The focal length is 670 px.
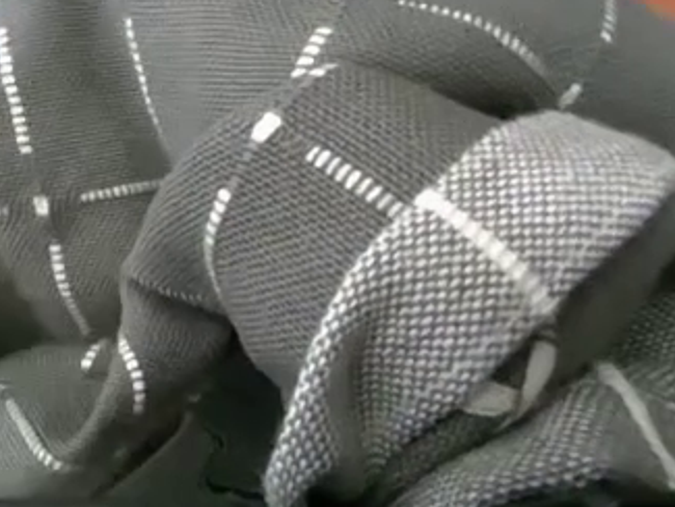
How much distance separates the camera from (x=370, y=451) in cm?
6.2

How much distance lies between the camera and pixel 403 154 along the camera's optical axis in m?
0.066

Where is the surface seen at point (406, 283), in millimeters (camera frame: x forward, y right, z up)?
(61, 6, -3)

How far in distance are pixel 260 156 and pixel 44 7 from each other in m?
0.048

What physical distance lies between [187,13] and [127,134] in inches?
0.75

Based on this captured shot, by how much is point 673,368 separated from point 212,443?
47mm

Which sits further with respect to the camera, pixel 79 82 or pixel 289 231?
pixel 79 82

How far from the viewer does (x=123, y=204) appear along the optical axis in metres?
0.093

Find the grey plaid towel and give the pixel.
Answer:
[397,474]

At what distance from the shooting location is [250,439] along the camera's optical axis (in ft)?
0.227

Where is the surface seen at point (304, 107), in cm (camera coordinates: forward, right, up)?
(6.9, -0.4, 1.5)

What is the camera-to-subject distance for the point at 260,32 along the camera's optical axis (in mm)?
84

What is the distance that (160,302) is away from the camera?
0.074 meters

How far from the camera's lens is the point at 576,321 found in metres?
0.065

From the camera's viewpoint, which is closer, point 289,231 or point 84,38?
point 289,231

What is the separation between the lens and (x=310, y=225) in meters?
0.065
